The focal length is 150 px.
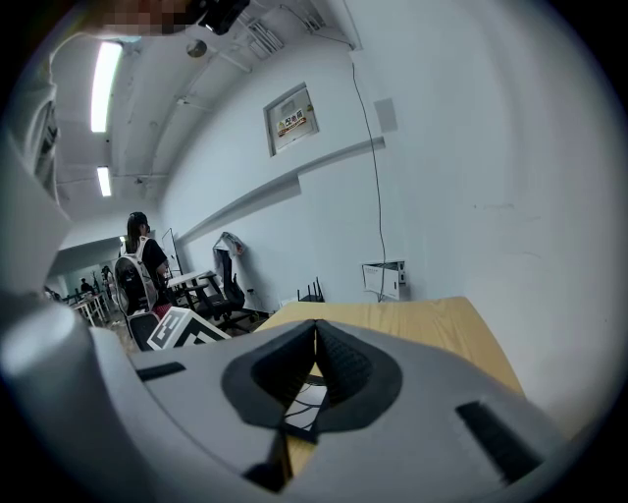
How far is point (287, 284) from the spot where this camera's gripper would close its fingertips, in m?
1.369

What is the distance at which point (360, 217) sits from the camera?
922 mm

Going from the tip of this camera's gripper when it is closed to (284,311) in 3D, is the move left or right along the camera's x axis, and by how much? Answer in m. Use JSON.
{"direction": "left", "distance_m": 0.105}

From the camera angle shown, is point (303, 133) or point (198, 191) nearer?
point (303, 133)

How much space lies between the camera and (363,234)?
93.7cm

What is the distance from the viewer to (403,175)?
0.731 m

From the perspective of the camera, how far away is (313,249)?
112.1cm

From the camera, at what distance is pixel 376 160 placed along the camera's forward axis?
79.9 cm

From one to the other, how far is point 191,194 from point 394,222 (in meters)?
2.553

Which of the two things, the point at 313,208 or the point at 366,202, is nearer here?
the point at 366,202

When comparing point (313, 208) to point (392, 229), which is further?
point (313, 208)

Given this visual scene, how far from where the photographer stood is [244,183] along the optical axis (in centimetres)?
122.5

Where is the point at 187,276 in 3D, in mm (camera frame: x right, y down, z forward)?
(-1948, 433, 1818)

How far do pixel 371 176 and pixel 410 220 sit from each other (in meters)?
0.357

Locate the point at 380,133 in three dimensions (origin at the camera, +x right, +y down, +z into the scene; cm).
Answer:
(37.5, -67.5, 70.3)

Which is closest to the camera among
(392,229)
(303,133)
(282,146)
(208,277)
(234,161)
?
(392,229)

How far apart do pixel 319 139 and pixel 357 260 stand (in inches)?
34.25

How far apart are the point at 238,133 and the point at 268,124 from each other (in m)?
0.383

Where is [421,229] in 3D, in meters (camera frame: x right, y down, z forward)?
(0.591, -0.105, 0.730)

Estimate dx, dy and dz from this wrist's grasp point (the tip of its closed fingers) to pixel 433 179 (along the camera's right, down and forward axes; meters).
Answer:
(0.602, -0.403, 0.494)

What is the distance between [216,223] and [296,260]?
1.313m

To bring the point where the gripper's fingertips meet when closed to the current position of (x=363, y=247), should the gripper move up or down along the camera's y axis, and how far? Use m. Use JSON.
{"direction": "up", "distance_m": 0.059}

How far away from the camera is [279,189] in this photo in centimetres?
123.3

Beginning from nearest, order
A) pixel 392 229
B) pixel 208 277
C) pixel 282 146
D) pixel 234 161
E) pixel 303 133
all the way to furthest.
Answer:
pixel 392 229
pixel 303 133
pixel 282 146
pixel 234 161
pixel 208 277

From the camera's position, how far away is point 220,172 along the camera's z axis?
4.458 feet

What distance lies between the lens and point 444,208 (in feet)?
2.005

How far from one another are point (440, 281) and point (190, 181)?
299.0 centimetres
